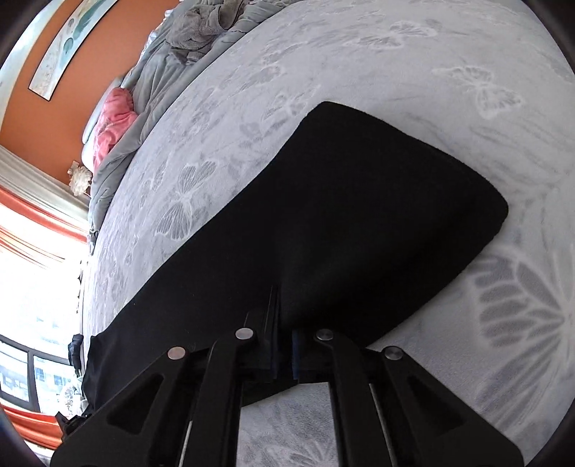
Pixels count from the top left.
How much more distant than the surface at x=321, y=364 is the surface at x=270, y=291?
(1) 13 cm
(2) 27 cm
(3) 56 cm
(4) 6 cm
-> (4)
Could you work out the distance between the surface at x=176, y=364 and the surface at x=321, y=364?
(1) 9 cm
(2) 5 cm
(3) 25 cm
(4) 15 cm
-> (2)
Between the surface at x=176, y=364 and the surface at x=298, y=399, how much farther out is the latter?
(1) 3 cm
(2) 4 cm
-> (2)
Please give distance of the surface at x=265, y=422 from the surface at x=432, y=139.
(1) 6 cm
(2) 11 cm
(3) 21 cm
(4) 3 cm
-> (3)
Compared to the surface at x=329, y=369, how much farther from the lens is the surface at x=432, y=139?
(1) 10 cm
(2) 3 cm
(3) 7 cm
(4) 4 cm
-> (4)
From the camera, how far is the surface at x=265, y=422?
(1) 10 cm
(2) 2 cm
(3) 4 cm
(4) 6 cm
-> (1)
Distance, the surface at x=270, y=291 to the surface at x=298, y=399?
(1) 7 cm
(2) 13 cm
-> (1)
